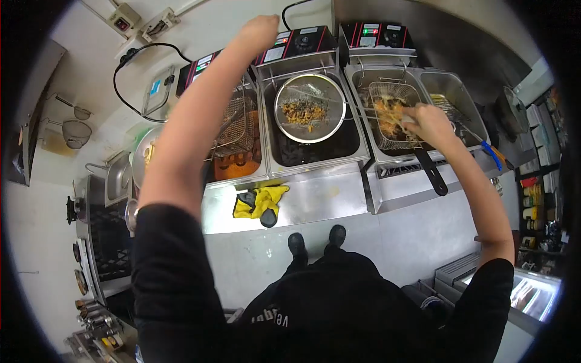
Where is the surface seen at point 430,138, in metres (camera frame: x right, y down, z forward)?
(0.254, -0.093, 0.256)

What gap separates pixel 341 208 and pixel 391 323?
1.055m

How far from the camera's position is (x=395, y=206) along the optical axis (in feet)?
2.011

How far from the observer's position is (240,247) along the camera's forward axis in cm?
148.6

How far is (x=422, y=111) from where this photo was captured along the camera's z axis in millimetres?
255

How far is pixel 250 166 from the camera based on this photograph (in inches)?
24.41

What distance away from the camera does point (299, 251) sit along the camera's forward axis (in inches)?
52.37

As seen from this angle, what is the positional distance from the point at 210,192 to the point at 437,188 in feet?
2.374

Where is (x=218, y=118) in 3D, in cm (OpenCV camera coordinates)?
(-9.5, -9.4, 22.0)

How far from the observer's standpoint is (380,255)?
4.190 ft

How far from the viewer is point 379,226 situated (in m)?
1.271

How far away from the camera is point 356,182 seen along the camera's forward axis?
0.605 meters

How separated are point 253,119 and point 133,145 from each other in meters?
1.000

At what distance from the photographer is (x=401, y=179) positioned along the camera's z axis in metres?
0.799

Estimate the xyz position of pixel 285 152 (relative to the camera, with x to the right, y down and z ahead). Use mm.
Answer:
(-12, -116, 568)

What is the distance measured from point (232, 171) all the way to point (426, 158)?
0.604m
